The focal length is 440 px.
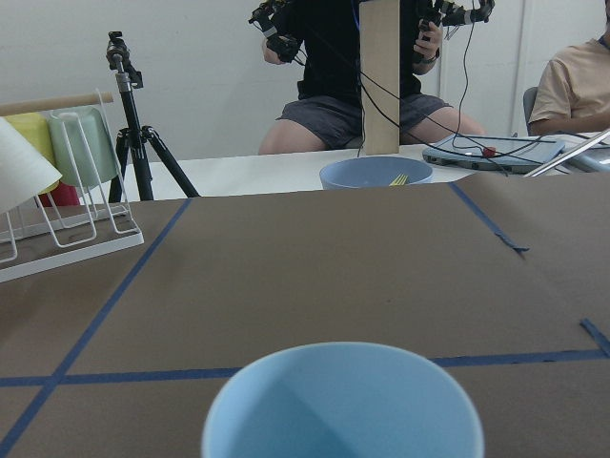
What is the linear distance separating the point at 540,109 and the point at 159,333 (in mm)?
1635

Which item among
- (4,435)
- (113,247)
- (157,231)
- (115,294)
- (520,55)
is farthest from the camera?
(520,55)

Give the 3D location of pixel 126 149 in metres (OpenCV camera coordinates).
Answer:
(-0.331, -0.152, 0.819)

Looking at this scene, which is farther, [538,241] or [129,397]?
[538,241]

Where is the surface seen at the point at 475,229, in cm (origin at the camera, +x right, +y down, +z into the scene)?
(19.2, -0.2, 50.1)

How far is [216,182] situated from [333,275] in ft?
2.375

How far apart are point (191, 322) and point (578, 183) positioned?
1.812 feet

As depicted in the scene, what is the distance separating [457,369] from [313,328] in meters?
0.112

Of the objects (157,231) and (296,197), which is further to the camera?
(296,197)

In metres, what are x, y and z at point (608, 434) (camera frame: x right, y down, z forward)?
(0.168, 0.112, 0.244)

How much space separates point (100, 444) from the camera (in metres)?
0.264

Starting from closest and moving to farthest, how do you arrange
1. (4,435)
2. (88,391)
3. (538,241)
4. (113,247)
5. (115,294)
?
(4,435) < (88,391) < (115,294) < (538,241) < (113,247)

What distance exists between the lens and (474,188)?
62.5 centimetres

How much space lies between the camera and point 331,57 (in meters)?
1.436

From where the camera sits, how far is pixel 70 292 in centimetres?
43.5

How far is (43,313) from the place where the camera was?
403mm

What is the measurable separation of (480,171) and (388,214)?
0.547 meters

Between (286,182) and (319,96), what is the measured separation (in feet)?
1.873

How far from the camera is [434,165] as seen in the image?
109.3 centimetres

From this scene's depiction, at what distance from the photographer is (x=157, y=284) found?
43.6 cm

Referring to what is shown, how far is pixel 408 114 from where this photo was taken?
4.717 feet

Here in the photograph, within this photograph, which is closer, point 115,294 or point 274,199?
point 115,294

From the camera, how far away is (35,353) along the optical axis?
349 millimetres
